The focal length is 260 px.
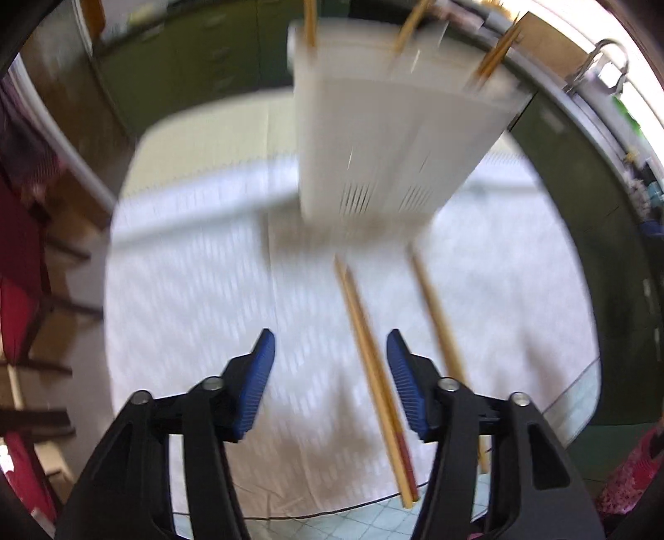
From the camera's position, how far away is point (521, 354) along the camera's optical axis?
20.4 centimetres

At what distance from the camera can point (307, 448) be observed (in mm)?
168

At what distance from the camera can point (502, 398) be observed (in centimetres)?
18.8

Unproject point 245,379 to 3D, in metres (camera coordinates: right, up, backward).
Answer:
(-0.029, -0.037, -0.080)

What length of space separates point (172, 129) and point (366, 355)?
38.1 cm

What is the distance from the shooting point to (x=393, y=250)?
0.754 ft

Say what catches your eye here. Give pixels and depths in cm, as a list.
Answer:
- utensil holder [394,137]: 13.0 cm
- single chopstick [439,327]: 20.8 cm

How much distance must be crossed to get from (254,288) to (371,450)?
167 millimetres

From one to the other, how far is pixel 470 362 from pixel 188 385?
0.250 meters

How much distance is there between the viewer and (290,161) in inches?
10.14

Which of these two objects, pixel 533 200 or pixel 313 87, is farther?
pixel 533 200

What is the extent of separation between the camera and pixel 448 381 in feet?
0.251

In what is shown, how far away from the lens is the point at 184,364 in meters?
0.181

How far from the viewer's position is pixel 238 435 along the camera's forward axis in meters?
0.063

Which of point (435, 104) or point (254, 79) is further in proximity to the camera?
point (254, 79)

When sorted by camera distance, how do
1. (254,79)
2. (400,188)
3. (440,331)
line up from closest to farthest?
(400,188) < (440,331) < (254,79)

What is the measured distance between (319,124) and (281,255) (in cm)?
12.5

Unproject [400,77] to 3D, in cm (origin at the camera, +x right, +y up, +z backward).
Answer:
(3.3, 9.0, -8.9)
